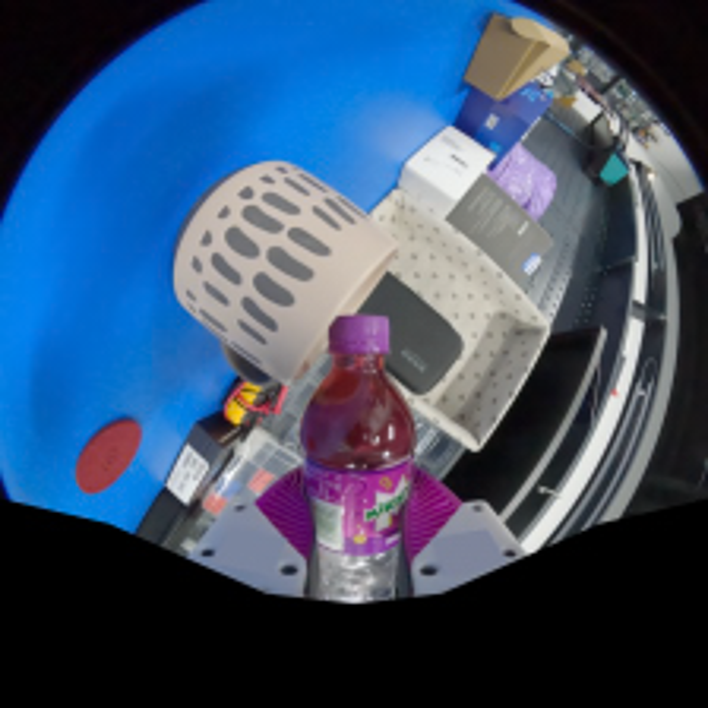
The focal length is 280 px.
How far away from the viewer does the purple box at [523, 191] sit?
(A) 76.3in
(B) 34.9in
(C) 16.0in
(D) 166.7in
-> (C)
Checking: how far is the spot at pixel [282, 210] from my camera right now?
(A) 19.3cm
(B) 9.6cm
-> (B)
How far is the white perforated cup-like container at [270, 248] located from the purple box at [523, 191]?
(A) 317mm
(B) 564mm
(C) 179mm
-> (B)
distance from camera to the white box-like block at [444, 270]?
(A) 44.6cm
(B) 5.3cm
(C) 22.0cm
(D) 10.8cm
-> (A)
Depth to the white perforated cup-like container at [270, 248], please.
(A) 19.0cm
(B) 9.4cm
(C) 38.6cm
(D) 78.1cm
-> (B)
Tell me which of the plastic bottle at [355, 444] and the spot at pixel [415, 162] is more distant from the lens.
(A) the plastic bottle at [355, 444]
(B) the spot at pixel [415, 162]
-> (B)
